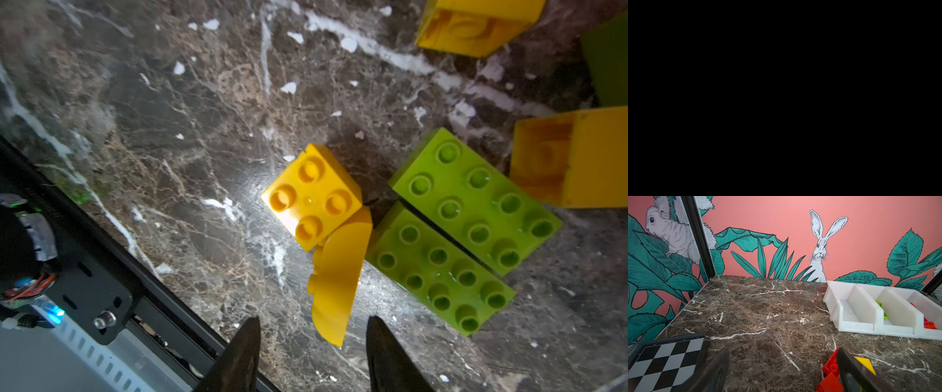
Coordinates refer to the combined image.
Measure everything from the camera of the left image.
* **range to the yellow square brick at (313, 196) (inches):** 3.6
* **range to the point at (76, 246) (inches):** 6.5
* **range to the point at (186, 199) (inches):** 5.9
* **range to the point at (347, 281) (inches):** 4.1
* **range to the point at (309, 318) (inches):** 5.9
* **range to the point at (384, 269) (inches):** 4.2
